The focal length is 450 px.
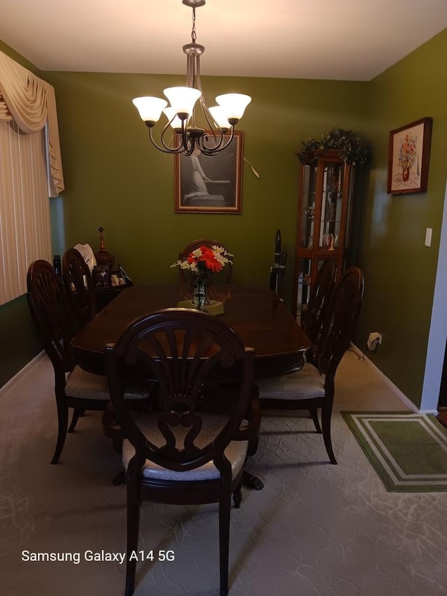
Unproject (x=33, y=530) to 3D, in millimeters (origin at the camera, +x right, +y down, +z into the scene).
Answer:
(-782, 955, 1828)

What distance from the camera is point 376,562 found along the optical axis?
171 cm

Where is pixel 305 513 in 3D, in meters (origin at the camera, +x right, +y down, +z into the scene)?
(0.36, 0.95, 1.97)

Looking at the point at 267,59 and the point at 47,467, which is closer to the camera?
the point at 47,467

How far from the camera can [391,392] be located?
3.23 meters

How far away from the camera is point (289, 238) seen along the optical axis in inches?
160

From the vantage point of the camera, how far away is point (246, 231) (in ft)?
13.2

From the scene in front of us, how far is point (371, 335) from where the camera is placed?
3.60 m

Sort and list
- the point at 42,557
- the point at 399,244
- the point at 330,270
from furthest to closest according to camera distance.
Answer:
1. the point at 399,244
2. the point at 330,270
3. the point at 42,557

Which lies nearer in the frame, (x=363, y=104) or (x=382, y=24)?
(x=382, y=24)

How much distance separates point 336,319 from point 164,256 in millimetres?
2186

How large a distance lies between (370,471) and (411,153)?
6.69 ft

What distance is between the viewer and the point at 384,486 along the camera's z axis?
7.05 feet

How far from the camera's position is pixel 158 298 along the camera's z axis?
2.81 metres

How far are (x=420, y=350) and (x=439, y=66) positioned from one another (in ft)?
5.75

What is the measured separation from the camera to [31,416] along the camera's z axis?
108 inches

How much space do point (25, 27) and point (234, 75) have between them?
1.68m

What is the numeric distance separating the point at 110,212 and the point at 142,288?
1211 millimetres

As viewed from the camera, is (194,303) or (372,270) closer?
(194,303)

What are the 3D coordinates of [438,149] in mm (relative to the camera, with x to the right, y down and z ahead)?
(1309, -902, 2713)

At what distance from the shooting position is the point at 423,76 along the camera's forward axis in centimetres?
288

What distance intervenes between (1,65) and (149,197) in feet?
4.97

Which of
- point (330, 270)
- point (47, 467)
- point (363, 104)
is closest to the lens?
point (47, 467)
